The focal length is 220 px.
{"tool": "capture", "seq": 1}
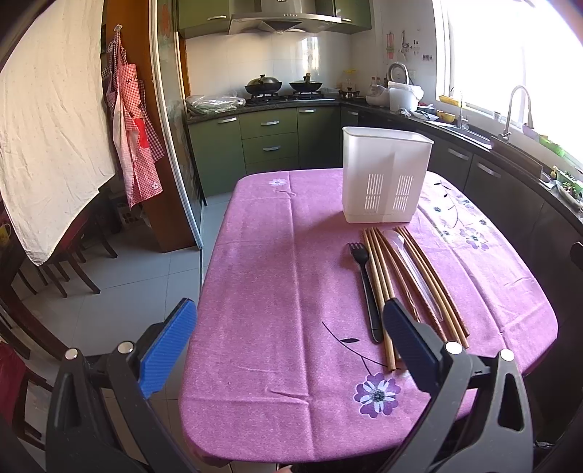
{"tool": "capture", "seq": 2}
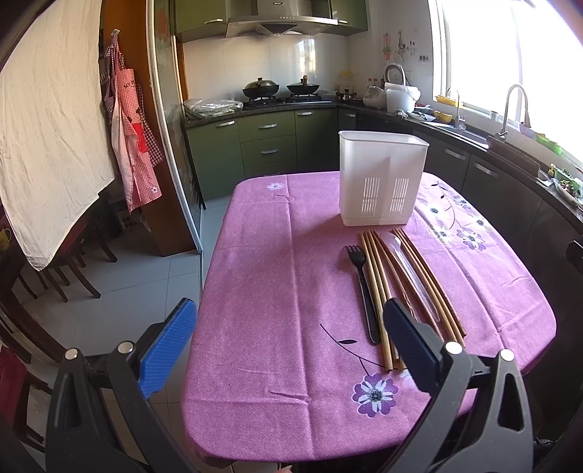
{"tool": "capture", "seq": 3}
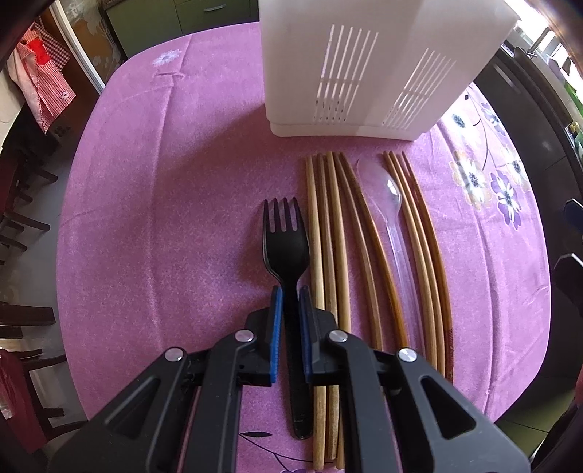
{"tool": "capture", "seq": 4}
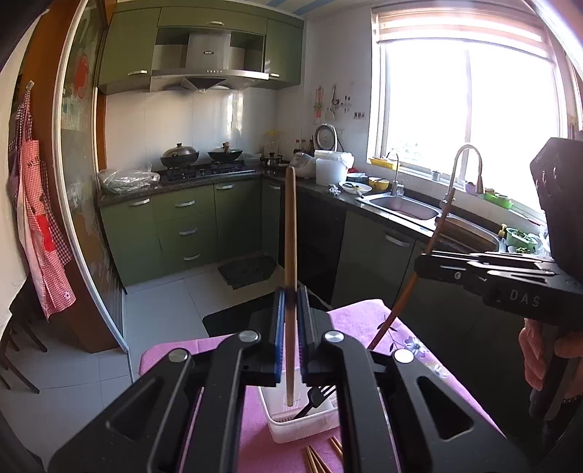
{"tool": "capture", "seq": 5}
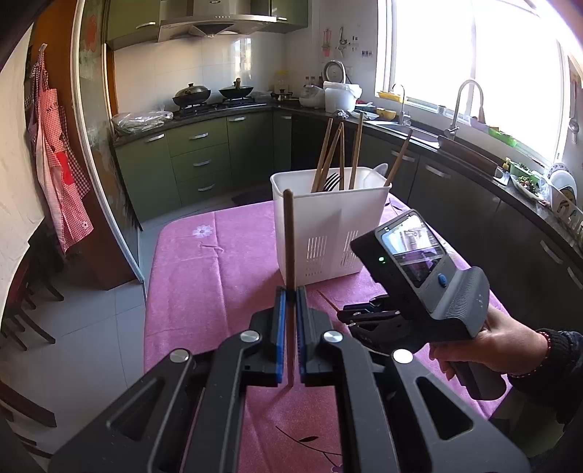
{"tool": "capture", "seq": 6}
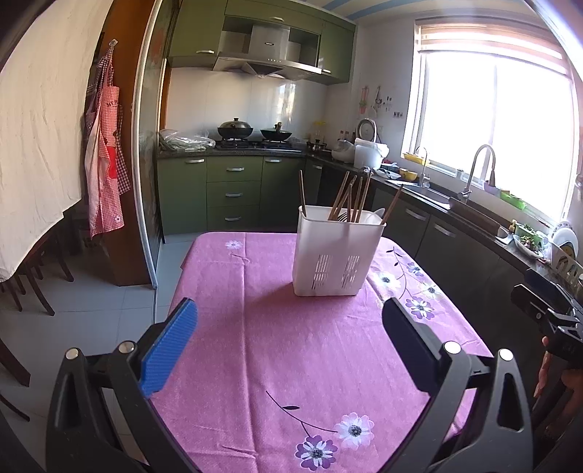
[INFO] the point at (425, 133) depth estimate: 145.6 cm
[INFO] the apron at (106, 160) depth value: 78.2 cm
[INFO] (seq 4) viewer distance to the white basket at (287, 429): 17.8 cm
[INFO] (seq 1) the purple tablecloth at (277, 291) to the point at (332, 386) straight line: 13.9 cm
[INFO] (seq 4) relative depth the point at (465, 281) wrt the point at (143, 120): -131.4 cm
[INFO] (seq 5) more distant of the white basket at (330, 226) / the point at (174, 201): the point at (174, 201)
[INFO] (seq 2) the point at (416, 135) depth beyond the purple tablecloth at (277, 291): 71.0 cm
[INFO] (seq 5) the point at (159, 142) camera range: 130.4 cm
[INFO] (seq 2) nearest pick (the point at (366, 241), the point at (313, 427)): the point at (313, 427)
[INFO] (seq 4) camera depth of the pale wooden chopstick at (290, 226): 12.3 cm
